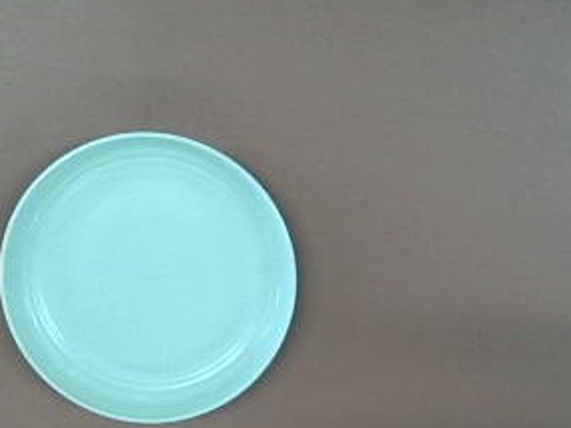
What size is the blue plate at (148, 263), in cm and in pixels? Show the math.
True span ≈ 19.8 cm
Edge pixels: (0, 277), (295, 277)
Span in pixels = 295 - 0 = 295 px
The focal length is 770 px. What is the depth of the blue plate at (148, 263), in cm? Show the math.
Distance = focal length × true span / span in pixels = 770 × 19.8 / 295 = 51.7 cm
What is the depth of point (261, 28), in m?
0.507
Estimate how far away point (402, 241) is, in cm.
53.8
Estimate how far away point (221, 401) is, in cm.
53.9
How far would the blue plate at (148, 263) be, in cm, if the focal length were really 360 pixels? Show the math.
Distance = focal length × true span / span in pixels = 360 × 19.8 / 295 = 24.2 cm
